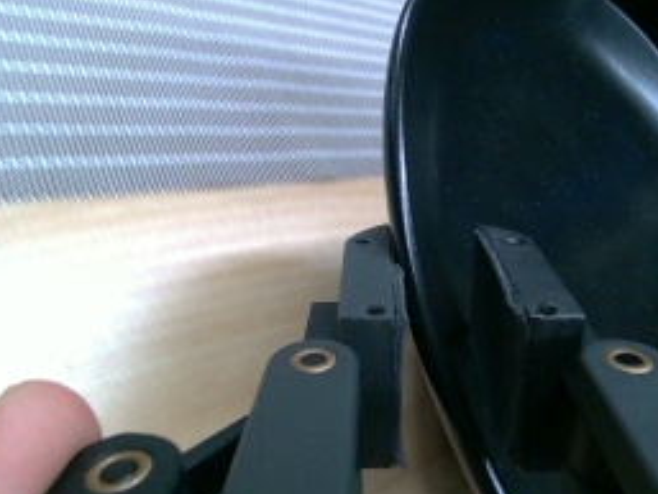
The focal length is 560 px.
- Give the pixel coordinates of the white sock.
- I'd need a view that shows the white sock, and this one doesn't.
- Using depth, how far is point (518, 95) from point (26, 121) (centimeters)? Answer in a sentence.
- It's about 16.2 cm.
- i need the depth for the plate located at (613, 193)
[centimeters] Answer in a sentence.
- That's 19.1 cm.
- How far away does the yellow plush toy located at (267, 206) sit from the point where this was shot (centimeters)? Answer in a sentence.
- I'd need a view that shows the yellow plush toy, and this one doesn't.
